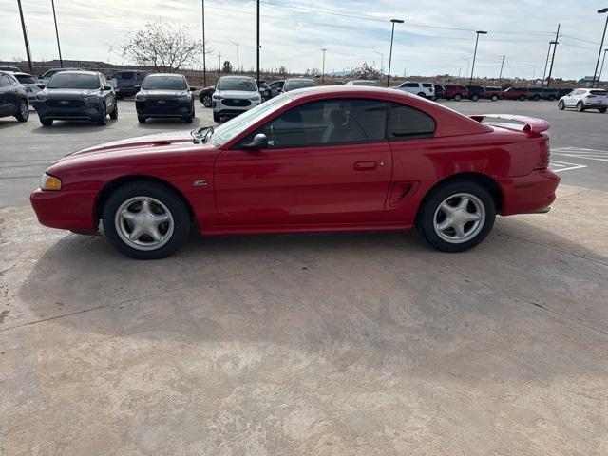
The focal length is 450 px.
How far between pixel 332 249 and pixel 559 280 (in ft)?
6.43

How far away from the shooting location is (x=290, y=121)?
13.1 feet

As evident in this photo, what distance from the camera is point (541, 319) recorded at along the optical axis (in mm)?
3150

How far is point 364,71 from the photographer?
70125mm

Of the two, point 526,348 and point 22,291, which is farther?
point 22,291

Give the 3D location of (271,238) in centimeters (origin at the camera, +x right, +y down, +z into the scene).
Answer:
(-34, 11, 463)

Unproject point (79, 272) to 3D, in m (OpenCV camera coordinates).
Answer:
(-1.89, 0.37, 3.79)

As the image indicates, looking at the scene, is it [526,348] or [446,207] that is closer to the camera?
[526,348]

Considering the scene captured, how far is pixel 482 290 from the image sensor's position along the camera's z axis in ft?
11.7

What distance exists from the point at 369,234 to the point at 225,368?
8.65 ft

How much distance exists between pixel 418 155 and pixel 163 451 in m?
3.10

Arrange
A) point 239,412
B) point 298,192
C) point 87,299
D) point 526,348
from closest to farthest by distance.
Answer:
point 239,412 < point 526,348 < point 87,299 < point 298,192

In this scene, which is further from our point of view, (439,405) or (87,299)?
(87,299)

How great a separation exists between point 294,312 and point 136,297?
120cm

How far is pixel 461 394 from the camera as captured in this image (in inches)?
94.2

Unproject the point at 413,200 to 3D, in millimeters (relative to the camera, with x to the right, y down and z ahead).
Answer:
(1012, -250, 4156)

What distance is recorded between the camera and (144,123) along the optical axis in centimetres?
1482

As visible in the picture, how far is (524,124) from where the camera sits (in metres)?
4.45

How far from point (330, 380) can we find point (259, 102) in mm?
14411

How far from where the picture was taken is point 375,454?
2004 mm

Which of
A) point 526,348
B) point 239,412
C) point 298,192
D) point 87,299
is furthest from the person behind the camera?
point 298,192

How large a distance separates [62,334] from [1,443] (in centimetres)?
91

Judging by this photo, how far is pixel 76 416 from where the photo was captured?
7.23 feet
